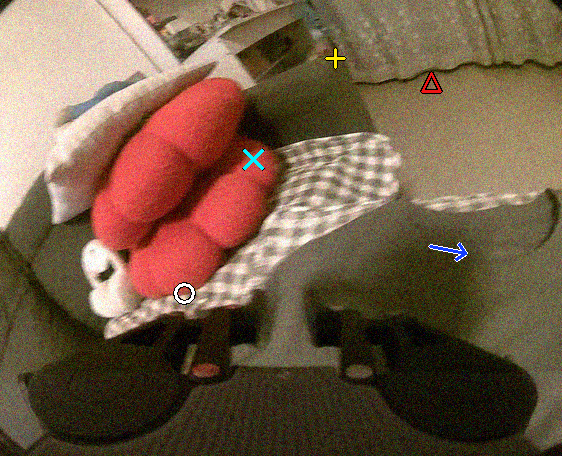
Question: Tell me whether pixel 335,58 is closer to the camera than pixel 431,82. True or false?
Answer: True.

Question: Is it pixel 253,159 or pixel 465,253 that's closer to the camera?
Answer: pixel 465,253

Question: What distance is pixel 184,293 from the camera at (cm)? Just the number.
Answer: 38.9

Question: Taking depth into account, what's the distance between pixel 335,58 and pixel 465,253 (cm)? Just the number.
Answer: 43.4

